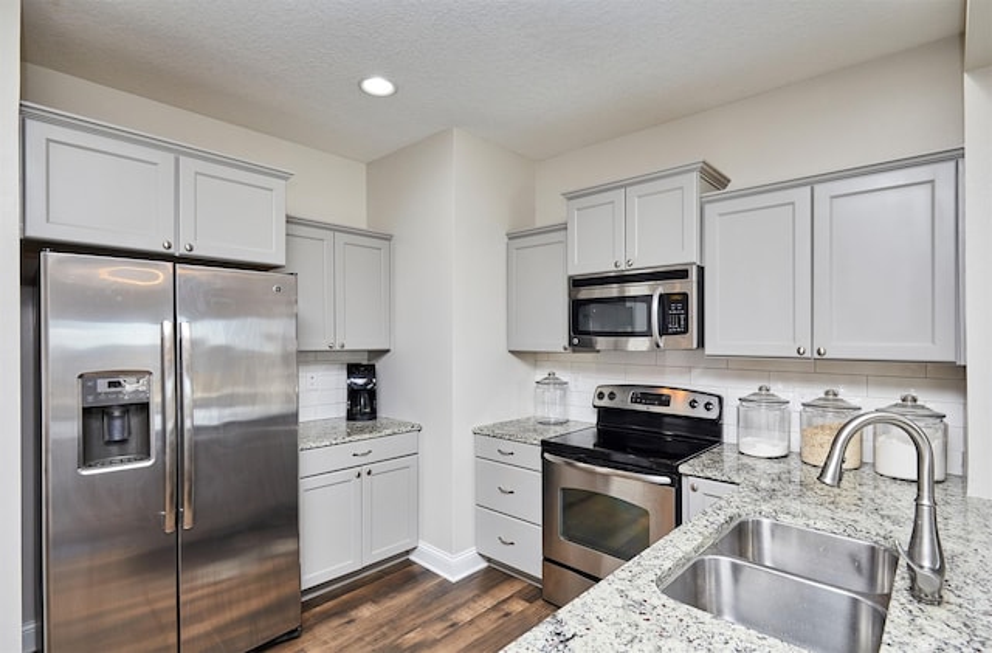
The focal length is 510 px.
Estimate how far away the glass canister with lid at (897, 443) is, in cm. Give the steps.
Edges: (910, 393), (910, 481)
True span ≈ 34.2 cm
Span in pixels = 481 − 393 = 88 px
Distance = focal length × true span ÷ span in pixels = 510 × 34.2 ÷ 88 = 198.2 cm
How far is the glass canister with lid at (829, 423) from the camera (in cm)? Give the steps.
Edges: (824, 391), (824, 463)
True span ≈ 31.4 cm
Span in pixels = 463 − 391 = 72 px
Distance = focal length × true span ÷ span in pixels = 510 × 31.4 ÷ 72 = 222.4 cm
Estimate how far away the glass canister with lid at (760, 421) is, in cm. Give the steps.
Edges: (765, 384), (764, 458)
True span ≈ 35.8 cm
Span in pixels = √((765 − 764)² + (458 − 384)²) = 74 px
Distance = focal length × true span ÷ span in pixels = 510 × 35.8 ÷ 74 = 246.7 cm
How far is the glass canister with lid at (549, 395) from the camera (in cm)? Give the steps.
Edges: (551, 371), (551, 425)
True span ≈ 35.6 cm
Span in pixels = 425 − 371 = 54 px
Distance = focal length × true span ÷ span in pixels = 510 × 35.6 ÷ 54 = 336.2 cm
